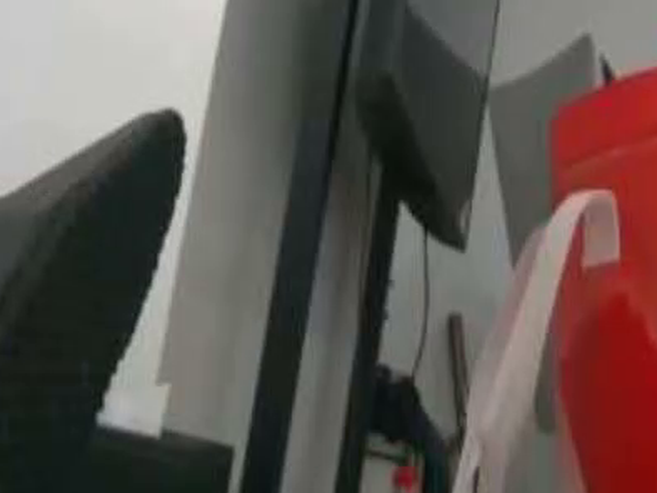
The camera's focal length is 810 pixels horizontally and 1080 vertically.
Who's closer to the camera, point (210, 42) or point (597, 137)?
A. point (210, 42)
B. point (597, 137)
B.
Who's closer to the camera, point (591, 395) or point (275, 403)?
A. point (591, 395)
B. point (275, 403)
A.
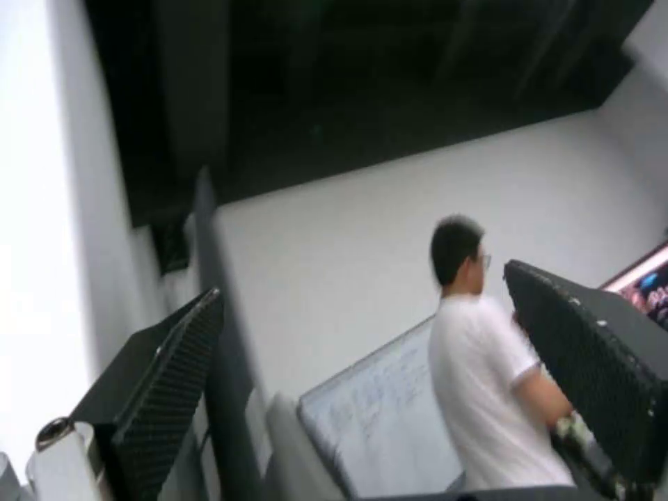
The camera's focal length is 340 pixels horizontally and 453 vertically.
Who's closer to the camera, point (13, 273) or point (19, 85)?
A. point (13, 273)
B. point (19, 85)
A.
